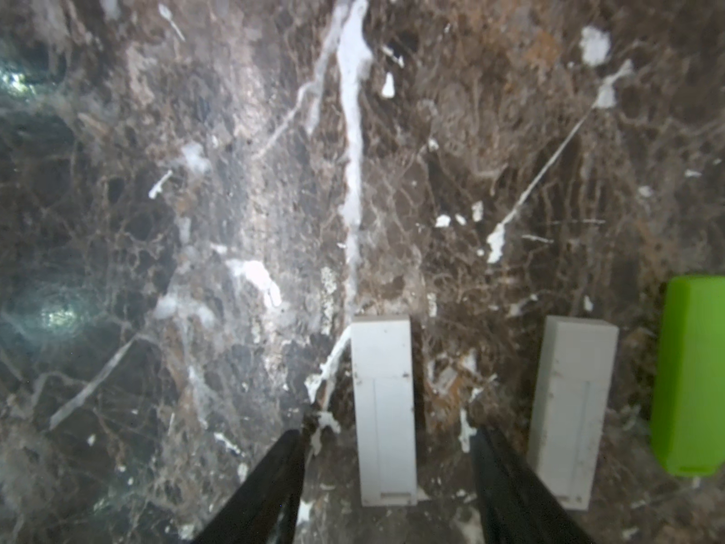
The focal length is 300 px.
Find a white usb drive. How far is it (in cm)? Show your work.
Position in the image: (383, 405)
Edges: (380, 317), (394, 505)
Size in pixels = sqrt((394 - 380)^2 + (505 - 317)^2) = 189 px
Physical size: about 6.1 cm
Depth = focal length * physical size / size in pixels = 300 * 6.1 / 189 = 9.7 cm
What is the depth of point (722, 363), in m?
0.087
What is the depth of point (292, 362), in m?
0.098
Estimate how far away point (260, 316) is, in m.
0.096
